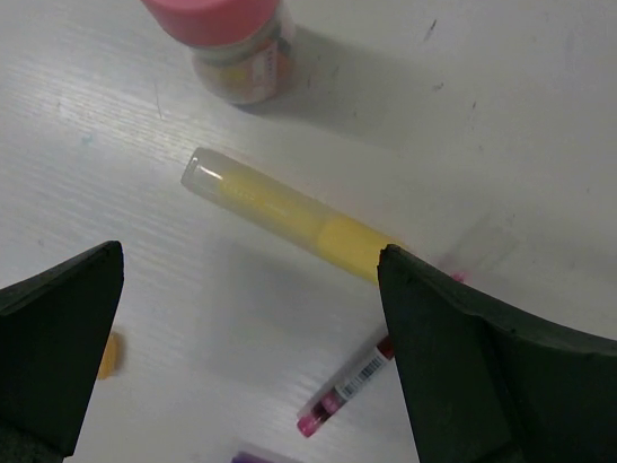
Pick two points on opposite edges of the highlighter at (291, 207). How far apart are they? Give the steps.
Real span ≈ 2.3 cm
Endpoints: (278, 235), (299, 193)
Span in the image = √((299 - 278)² + (235 - 193)²) = 47 px
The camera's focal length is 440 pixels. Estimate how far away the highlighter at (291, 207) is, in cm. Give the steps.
Distance from the camera = focal length · real span / span in the image = 440 · 2.3 / 47 = 21.5 cm
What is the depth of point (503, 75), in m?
0.216
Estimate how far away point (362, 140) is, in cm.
22.2
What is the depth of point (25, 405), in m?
0.091
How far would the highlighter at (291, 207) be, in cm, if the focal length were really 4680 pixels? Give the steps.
Distance from the camera = focal length · real span / span in the image = 4680 · 2.3 / 47 = 229.0 cm
